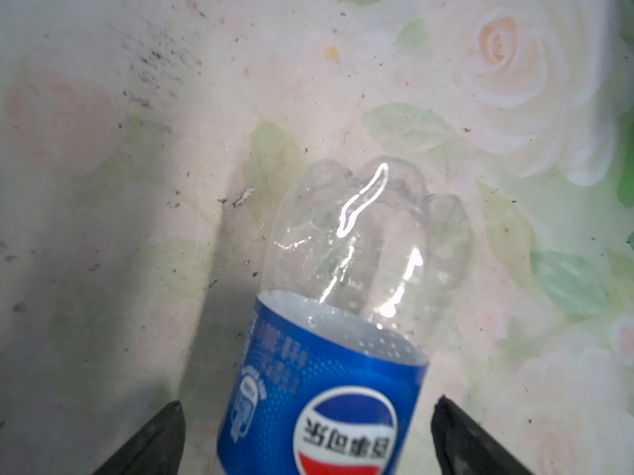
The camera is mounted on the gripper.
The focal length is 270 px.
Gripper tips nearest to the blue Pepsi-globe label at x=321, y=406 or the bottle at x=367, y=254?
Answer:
blue Pepsi-globe label
